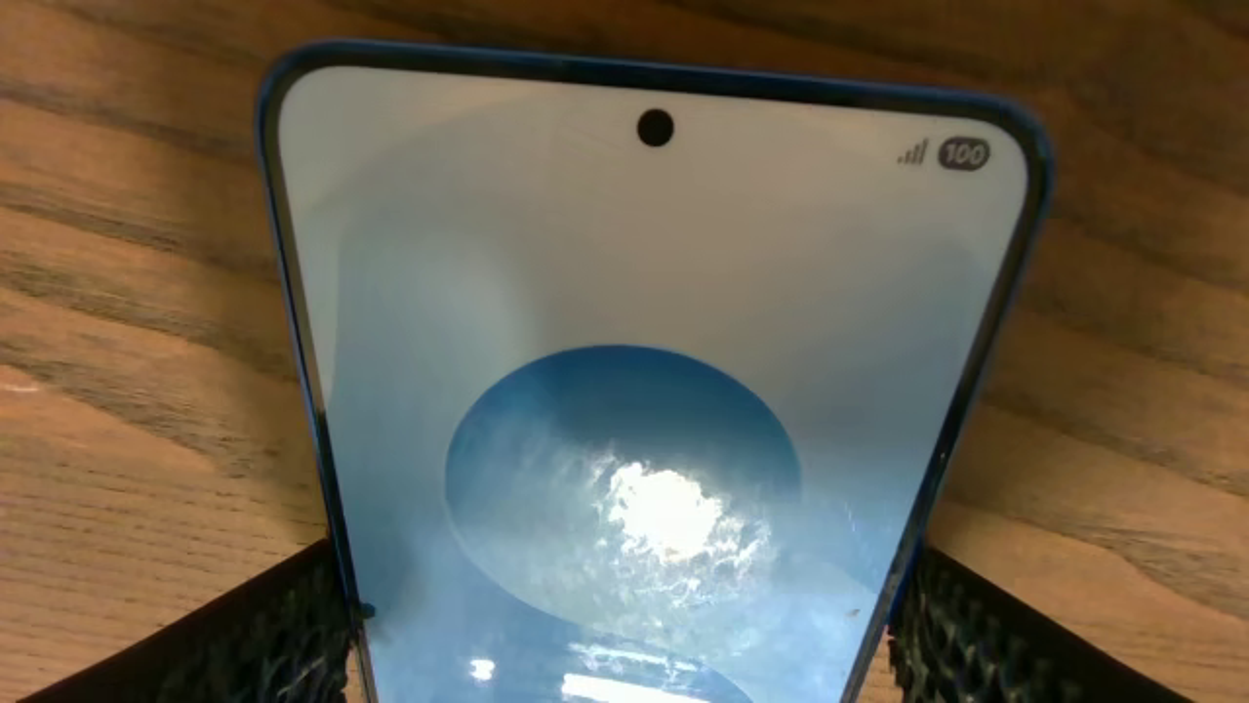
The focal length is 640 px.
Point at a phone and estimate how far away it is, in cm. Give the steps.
Location: (644, 330)
Edges: (301, 372), (982, 372)
Span in pixels = 982 - 301 = 681 px
Real span ≈ 7.9 cm
Distance from the camera = focal length × real span / span in pixels = 640 × 7.9 / 681 = 7.4 cm
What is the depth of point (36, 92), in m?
0.066
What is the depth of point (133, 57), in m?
0.064
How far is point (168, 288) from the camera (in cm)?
7.6
